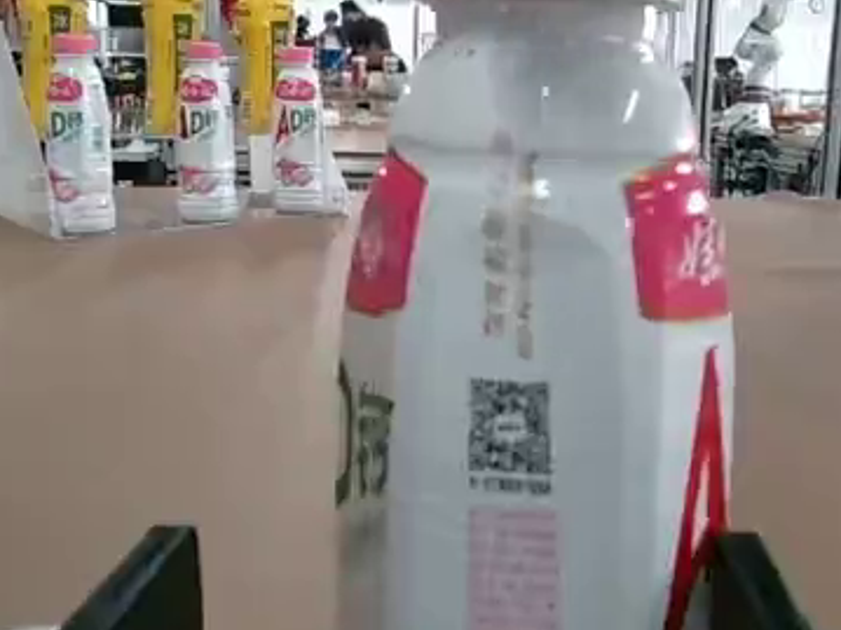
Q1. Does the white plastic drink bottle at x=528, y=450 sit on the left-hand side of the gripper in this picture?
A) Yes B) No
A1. B

